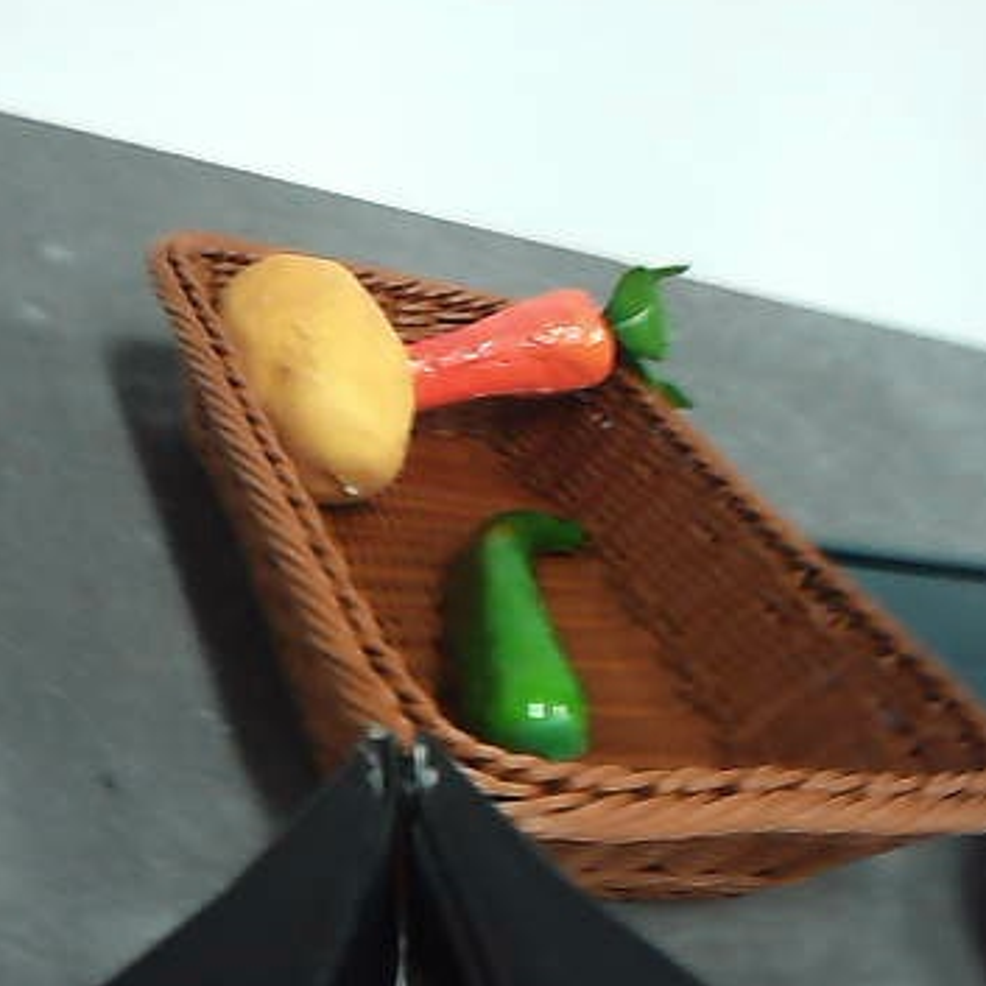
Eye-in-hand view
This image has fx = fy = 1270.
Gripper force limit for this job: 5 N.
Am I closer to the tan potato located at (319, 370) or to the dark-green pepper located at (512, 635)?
Closer one's the dark-green pepper.
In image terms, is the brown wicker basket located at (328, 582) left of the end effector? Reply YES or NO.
YES
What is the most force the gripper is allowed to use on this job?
The gripper may use at most 5 N of force.
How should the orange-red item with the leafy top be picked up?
Grip its body, not the leaves
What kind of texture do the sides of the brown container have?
A woven, braided texture
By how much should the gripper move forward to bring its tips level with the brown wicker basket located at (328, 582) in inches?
Looks like 6.1 inches.
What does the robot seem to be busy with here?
Moving vegetables into or out of a basket
